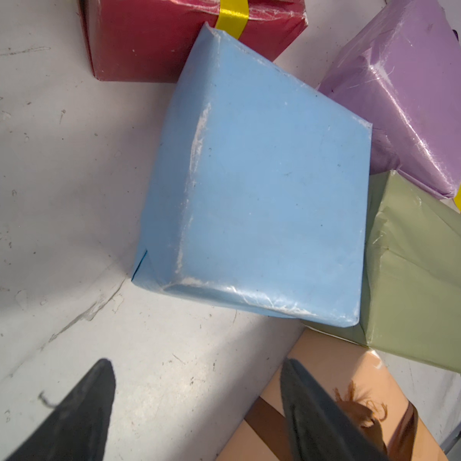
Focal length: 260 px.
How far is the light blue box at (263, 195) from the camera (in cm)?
13.8
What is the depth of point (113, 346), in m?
0.175
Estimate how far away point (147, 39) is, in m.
0.148
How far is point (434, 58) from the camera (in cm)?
22.3
